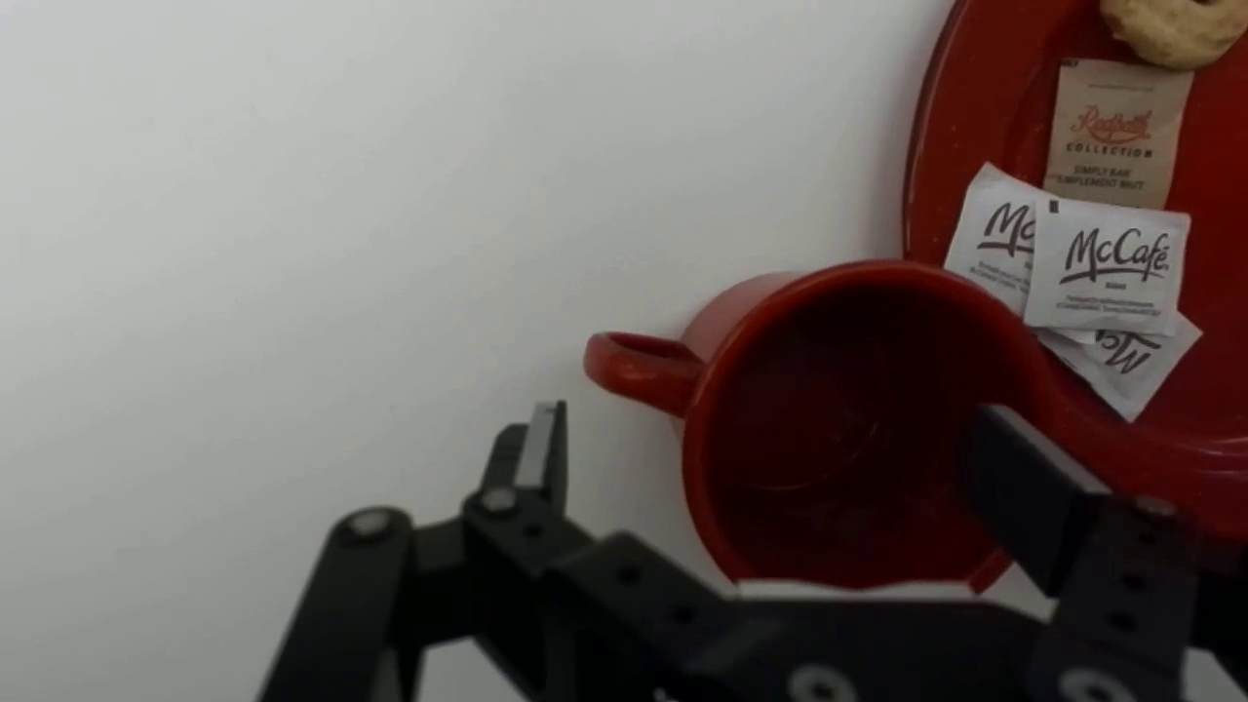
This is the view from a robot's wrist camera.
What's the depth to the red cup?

about 24.3 centimetres

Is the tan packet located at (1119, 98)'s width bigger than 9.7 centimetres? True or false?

false

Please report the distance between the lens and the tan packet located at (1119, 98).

about 23.4 centimetres

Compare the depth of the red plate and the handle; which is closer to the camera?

the handle

